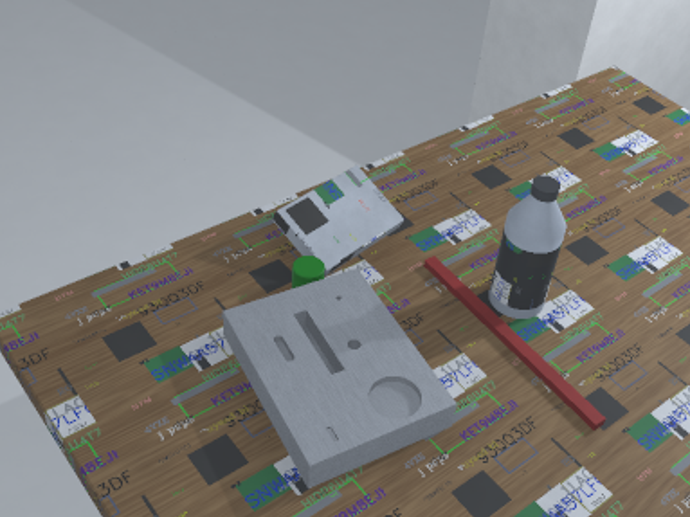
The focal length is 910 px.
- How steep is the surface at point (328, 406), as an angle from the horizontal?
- 0°
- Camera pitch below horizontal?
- 43°
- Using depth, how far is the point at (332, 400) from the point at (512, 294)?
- 10 inches
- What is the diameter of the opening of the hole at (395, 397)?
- 2 inches
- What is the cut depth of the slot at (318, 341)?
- 1 inch
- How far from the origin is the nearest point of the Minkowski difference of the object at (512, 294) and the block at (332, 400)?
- 5 inches
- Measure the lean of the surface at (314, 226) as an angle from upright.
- 67°
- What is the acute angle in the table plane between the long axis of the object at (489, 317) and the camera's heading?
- 38°
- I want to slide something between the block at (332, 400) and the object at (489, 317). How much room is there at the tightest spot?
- 4 inches
